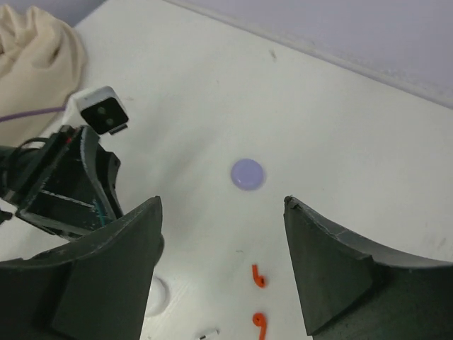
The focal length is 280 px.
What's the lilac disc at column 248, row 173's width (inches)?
2.0

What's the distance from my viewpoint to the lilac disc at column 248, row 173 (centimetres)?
42.0

